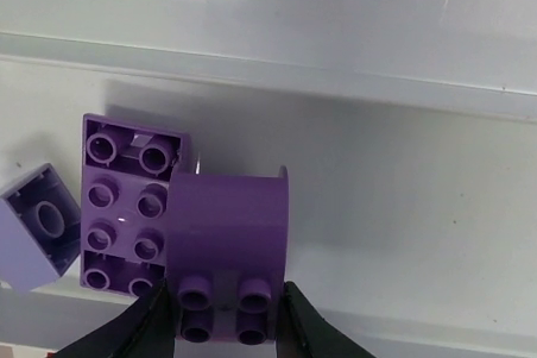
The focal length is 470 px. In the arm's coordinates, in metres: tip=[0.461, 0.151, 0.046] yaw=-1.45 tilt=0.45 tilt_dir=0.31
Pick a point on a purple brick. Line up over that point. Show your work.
Purple brick: pixel (26, 226)
Going straight down, the gripper lands at: (227, 287)
Gap right in the picture ~ -0.064 m
Gap up in the picture ~ 0.018 m
Picture right, in the arm's axes = (cos(yaw), sin(yaw)) = (cos(-1.45), sin(-1.45)) = (0.121, -0.993)
Picture up, in the arm's axes = (-sin(yaw), cos(yaw)) = (0.993, 0.121)
Move = gap right * picture right + gap up * picture up = -0.064 * (0.121, -0.993) + 0.018 * (0.993, 0.121) = (0.010, 0.066) m
Target = tip + move = (0.461, 0.151) + (0.010, 0.066) = (0.471, 0.217) m
Distance to move = sqrt(0.010**2 + 0.066**2) = 0.067 m
Lined up to begin with (within 0.02 m)? 0.067 >= 0.02, so no
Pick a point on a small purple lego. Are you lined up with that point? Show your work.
Small purple lego: pixel (132, 161)
Going straight down, the gripper lands at: (227, 287)
Gap right in the picture ~ -0.032 m
Gap up in the picture ~ 0.037 m
Picture right, in the arm's axes = (cos(yaw), sin(yaw)) = (cos(-1.45), sin(-1.45)) = (0.121, -0.993)
Picture up, in the arm's axes = (-sin(yaw), cos(yaw)) = (0.993, 0.121)
Move = gap right * picture right + gap up * picture up = -0.032 * (0.121, -0.993) + 0.037 * (0.993, 0.121) = (0.033, 0.036) m
Target = tip + move = (0.461, 0.151) + (0.033, 0.036) = (0.494, 0.187) m
Distance to move = sqrt(0.033**2 + 0.036**2) = 0.049 m
Lined up (within 0.02 m)? 0.049 >= 0.02, so no
